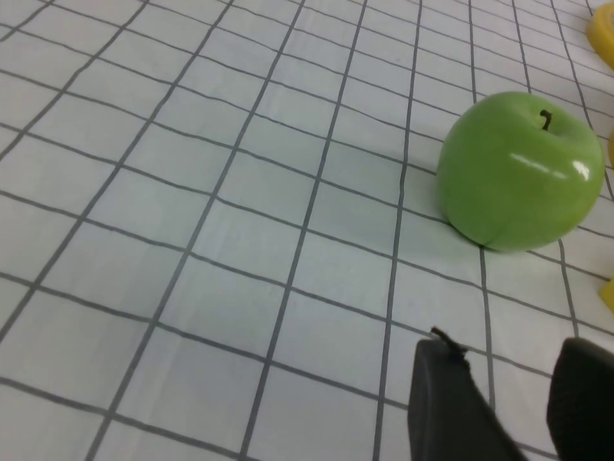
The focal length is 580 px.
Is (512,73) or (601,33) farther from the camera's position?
(601,33)

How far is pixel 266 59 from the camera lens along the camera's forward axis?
0.39 metres

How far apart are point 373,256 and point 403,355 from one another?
0.06 m

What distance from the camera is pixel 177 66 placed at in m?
0.35

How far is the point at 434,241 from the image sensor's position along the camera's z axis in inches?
12.38

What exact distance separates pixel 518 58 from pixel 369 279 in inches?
12.84

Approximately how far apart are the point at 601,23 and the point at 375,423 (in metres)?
0.52

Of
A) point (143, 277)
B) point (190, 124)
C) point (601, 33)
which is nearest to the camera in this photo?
point (143, 277)

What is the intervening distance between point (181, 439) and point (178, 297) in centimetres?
6.1

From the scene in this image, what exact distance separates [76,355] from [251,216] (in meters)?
0.11

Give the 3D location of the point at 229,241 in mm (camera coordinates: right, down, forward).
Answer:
(-36, 5, 271)

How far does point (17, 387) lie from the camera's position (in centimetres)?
19.8

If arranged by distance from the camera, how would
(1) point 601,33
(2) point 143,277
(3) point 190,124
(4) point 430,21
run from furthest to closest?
(1) point 601,33
(4) point 430,21
(3) point 190,124
(2) point 143,277

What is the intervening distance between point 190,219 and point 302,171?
0.08 metres

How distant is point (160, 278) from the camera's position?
0.24 metres

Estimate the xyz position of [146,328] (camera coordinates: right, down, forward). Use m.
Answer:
(-0.064, 0.039, 0.227)

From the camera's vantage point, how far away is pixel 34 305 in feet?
0.72

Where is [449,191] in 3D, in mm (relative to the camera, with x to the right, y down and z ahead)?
(75, -21, 307)

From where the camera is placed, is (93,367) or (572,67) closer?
(93,367)

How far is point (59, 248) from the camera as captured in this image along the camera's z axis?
241mm

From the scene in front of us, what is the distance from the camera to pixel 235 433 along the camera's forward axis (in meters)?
0.21

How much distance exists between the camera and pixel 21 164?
10.48 inches

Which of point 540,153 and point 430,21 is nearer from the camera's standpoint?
point 540,153
